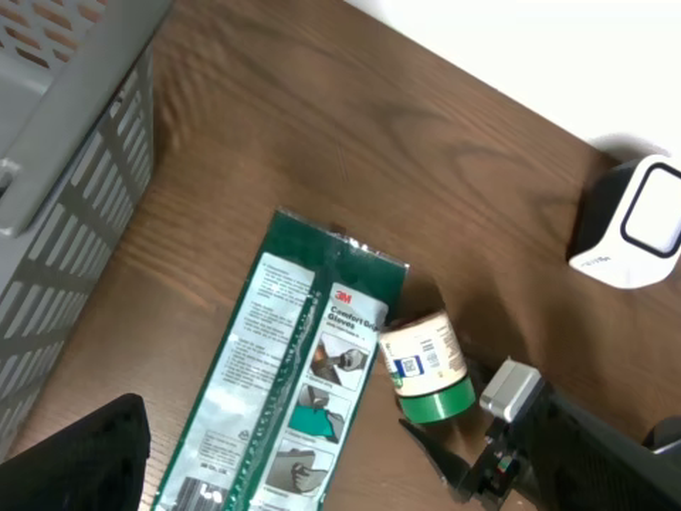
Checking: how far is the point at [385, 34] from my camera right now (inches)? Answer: 19.7 inches.
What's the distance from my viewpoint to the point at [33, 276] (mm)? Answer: 206 millimetres.
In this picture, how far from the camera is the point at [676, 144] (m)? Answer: 0.496 metres.
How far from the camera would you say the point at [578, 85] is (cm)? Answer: 47.7 centimetres.
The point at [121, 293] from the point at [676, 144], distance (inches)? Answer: 22.9 inches.
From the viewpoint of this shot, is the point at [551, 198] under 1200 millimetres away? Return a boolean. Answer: True
